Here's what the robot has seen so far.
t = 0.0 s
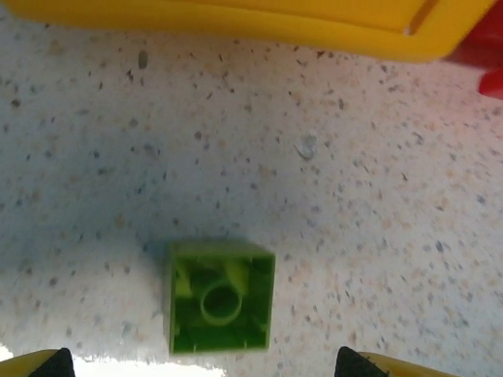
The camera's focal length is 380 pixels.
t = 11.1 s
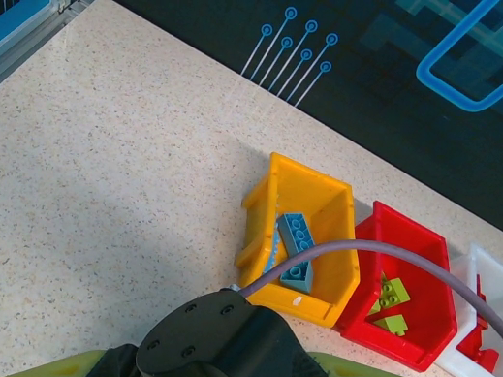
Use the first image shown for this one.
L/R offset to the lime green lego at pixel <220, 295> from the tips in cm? right by 0.4
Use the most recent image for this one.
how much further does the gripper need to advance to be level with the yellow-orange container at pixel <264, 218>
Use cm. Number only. 31.5
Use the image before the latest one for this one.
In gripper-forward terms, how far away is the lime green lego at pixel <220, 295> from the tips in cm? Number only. 2.9
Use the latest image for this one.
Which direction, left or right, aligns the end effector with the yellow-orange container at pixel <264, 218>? right
